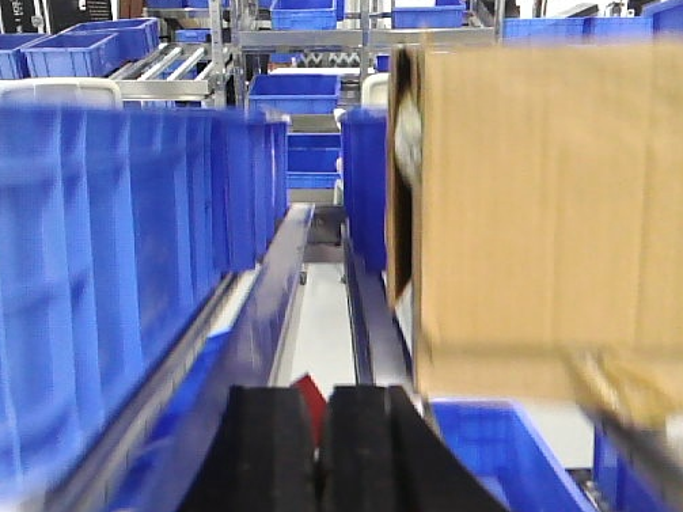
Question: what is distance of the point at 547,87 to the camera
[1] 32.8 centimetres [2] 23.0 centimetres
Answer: 1

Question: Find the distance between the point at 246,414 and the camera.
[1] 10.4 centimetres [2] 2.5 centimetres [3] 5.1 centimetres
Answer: 1

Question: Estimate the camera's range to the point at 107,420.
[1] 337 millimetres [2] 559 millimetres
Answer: 1

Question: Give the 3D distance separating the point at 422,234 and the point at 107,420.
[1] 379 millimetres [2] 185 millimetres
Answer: 2

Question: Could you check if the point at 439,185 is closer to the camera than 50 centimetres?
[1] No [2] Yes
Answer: 2

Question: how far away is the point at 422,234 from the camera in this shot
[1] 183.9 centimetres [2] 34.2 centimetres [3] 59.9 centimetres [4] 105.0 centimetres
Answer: 2

